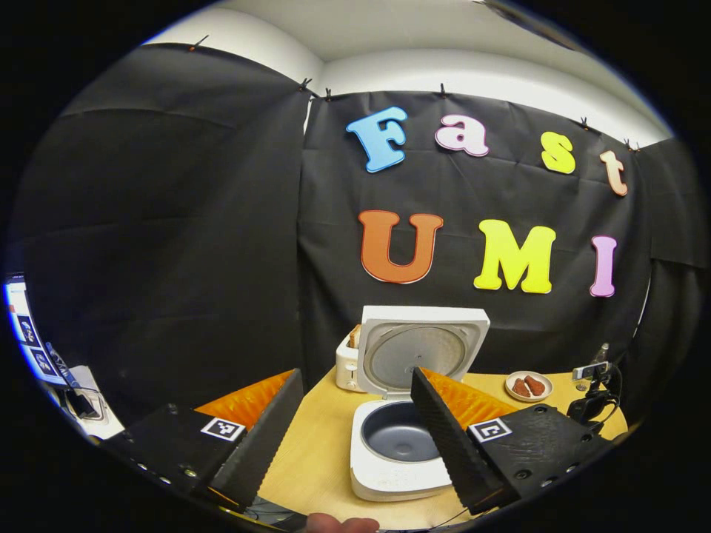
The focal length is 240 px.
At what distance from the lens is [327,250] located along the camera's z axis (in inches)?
36.01

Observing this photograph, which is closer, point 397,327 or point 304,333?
point 397,327

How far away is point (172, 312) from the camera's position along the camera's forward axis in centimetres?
49.8

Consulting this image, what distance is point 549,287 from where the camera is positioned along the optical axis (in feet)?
2.30

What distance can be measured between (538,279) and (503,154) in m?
0.59

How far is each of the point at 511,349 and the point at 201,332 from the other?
110.6cm

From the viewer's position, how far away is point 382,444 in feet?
1.21

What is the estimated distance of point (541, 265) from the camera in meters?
0.71

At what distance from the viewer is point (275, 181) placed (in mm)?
769

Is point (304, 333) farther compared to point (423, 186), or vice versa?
point (304, 333)

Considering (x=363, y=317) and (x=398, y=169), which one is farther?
(x=398, y=169)

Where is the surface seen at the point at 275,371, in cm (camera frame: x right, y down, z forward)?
(-32.4, 47.5, 82.9)

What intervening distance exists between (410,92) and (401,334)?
3.657 ft

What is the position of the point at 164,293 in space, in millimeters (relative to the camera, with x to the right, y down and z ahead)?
(-513, 79, 476)

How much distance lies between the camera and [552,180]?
658mm

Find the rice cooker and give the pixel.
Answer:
(397, 448)

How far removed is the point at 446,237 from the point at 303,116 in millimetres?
835

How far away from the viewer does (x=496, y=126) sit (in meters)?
0.71
